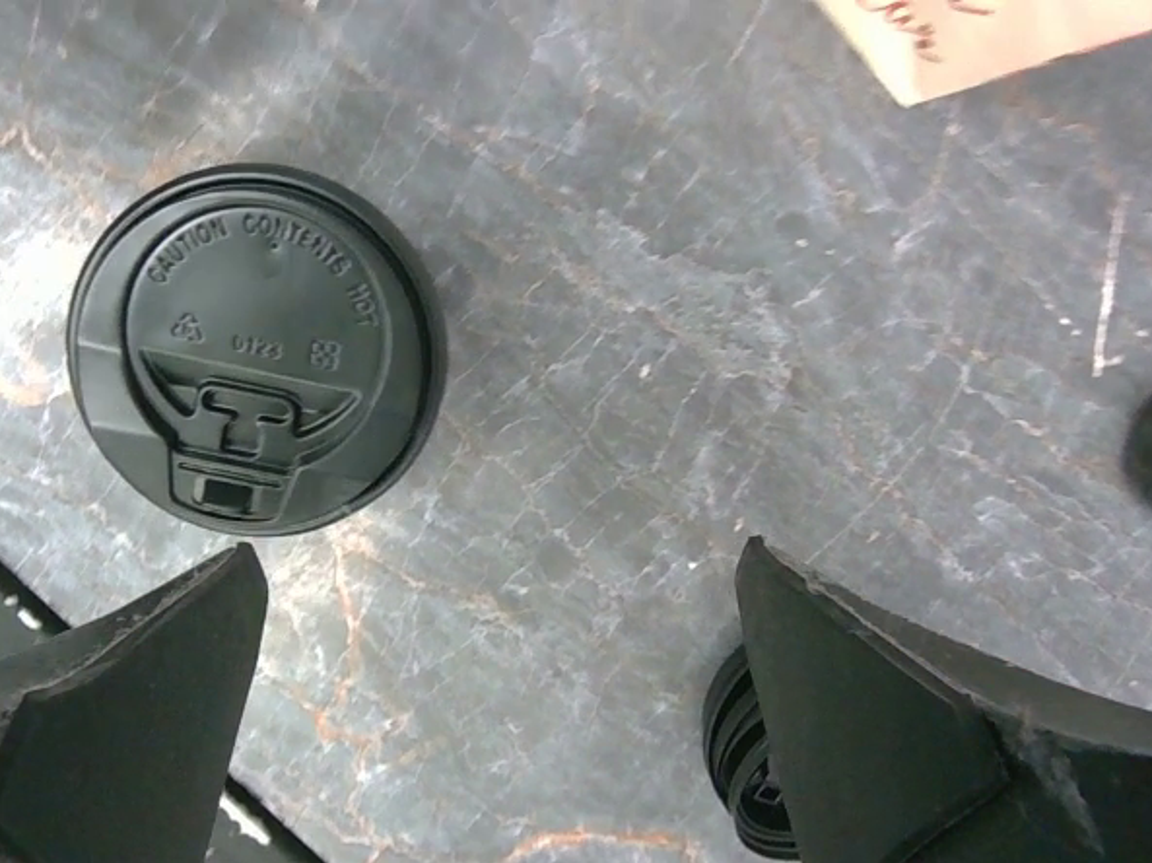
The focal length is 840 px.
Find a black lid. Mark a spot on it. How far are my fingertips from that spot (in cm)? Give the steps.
Where the fingertips would meet: pixel (499, 564), depth ≈ 15.0 cm
Black lid: pixel (253, 325), depth ≈ 19.3 cm
Ahead = object depth − fingertip depth = 19.3 − 15.0 = 4.3 cm
Right of the fingertips ≈ -5.7 cm
Down from the fingertips ≈ -5.0 cm
Total distance = √(ahead² + right² + down²) = √(4.3² + (-5.7)² + (-5.0)²) = 8.7 cm
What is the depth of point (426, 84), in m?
0.28
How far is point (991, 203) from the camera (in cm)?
31.5
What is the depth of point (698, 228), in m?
0.30
